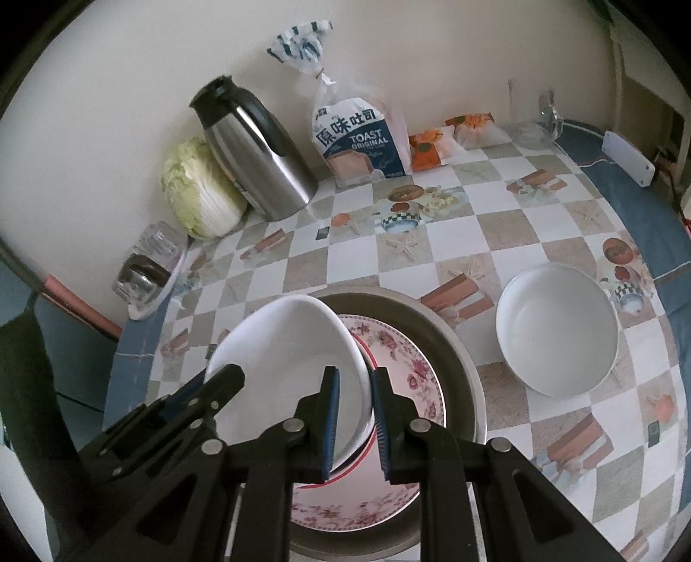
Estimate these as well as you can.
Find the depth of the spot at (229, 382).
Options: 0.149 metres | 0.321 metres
0.149 metres
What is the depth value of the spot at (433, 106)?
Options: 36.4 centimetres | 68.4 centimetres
36.4 centimetres
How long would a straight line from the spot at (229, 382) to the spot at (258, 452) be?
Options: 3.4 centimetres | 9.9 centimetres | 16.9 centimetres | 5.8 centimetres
9.9 centimetres
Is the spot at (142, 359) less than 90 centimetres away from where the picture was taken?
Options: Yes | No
Yes
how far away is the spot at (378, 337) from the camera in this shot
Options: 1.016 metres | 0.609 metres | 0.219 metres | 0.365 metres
0.219 metres
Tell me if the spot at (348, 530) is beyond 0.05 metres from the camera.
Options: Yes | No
Yes
